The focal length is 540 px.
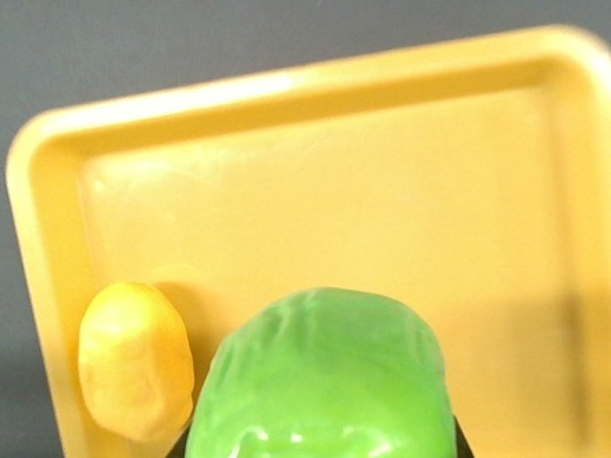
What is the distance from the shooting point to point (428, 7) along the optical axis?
0.30 metres

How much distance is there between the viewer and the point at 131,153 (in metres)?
0.33

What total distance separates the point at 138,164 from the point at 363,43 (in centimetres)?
15.0

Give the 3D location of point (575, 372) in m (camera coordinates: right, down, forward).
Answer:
(0.157, 0.084, 0.297)

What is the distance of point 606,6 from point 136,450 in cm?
38.2

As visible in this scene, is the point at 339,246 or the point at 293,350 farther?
the point at 339,246

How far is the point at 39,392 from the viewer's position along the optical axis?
1.167 feet

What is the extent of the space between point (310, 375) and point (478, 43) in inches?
8.74

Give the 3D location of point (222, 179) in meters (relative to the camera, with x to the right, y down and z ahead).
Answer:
(-0.048, -0.029, 0.324)

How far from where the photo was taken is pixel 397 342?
129mm

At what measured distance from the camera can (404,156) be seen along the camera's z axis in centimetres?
30.6

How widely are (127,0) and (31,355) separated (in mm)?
228

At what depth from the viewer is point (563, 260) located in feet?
0.97

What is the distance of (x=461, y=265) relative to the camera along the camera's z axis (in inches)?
11.99

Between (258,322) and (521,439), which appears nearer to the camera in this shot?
(258,322)

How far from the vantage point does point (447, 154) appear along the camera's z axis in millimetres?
302

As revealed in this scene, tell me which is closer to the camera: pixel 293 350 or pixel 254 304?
pixel 293 350

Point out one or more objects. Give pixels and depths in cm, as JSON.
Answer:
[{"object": "green apple", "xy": [314, 440], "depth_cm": 10.7}, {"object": "tray", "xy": [360, 229], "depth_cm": 31.2}]
